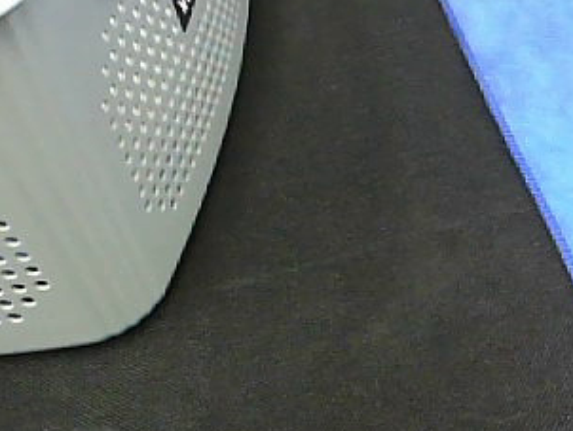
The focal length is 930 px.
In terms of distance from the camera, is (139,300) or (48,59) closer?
(48,59)

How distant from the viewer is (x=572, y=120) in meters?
0.509

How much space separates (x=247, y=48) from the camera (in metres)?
0.604

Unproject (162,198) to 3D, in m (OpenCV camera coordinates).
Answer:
(-0.059, -0.008, 0.459)

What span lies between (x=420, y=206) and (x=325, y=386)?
11.7 cm

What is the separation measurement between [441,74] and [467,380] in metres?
0.214

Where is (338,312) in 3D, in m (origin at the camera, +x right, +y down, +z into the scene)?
(0.025, 0.047, 0.450)

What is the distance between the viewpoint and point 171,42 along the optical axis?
467 mm

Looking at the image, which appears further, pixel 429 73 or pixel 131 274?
pixel 429 73

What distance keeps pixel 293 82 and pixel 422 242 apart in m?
0.154

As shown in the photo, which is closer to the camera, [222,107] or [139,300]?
[139,300]

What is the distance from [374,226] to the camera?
48.3cm

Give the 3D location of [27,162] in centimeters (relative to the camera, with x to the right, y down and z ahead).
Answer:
(-9.8, -2.0, 37.8)

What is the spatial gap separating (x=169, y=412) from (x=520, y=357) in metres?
0.160

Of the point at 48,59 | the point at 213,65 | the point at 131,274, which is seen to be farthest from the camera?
the point at 213,65

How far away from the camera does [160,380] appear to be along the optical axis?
1.455ft

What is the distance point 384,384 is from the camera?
418mm

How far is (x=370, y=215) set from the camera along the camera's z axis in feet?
1.603

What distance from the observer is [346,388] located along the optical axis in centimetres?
42.0

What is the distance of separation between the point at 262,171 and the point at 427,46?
0.138 meters

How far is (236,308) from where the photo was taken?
1.521 ft

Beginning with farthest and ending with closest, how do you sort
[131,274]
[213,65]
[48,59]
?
[213,65] → [131,274] → [48,59]

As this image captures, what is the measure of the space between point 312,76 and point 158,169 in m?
0.155
